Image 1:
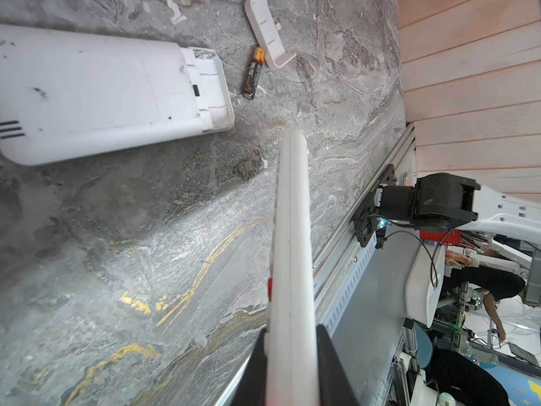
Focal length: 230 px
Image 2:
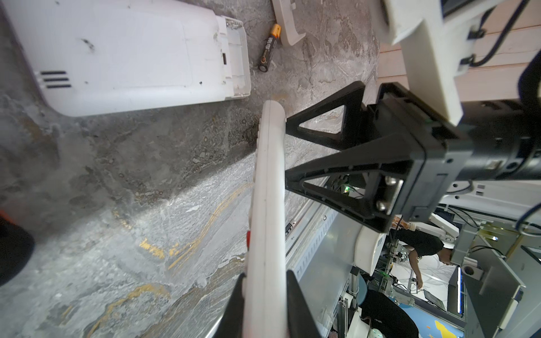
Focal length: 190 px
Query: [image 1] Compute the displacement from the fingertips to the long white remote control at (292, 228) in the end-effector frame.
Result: Using the gripper's own axes, the move from the fingertips to the long white remote control at (292, 228) is 0.1 inches right, 1.4 inches up and 1.0 inches forward.
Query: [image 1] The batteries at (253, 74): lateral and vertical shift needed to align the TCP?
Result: Aiming the tool tip at the batteries at (253, 74) without moving forward requires 1.2 inches left and 3.8 inches up.
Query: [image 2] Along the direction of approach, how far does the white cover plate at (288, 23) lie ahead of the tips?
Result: Moving straight along its axis, the tool tip reaches the level of the white cover plate at (288, 23) after 7.3 inches.
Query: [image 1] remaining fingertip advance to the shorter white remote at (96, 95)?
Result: Along where the gripper points, the separation between its tips and the shorter white remote at (96, 95) is 2.7 inches.
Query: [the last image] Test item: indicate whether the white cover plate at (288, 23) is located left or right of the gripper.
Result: With the gripper as reference, the white cover plate at (288, 23) sits to the right.
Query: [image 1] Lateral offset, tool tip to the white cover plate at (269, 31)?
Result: The sideways correction needed to align the end effector with the white cover plate at (269, 31) is 0.7 inches left.
